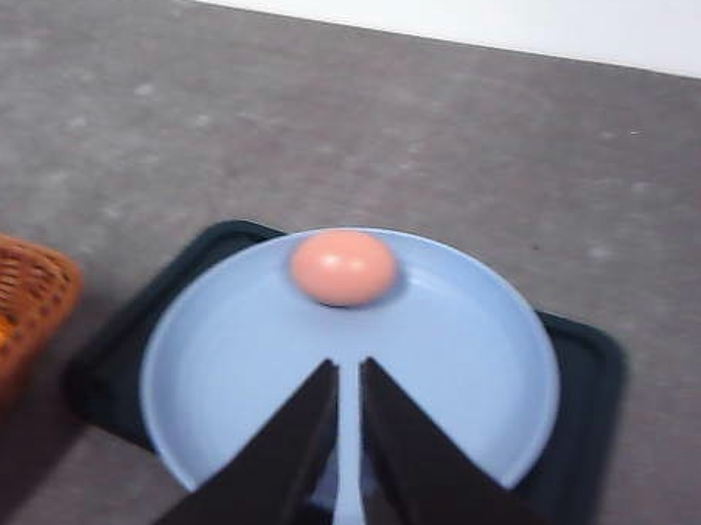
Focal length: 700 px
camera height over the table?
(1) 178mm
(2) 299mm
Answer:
2
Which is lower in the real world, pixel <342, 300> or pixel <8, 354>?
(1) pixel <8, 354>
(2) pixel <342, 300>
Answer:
2
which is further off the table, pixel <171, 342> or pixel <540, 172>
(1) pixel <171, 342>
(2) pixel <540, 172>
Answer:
1
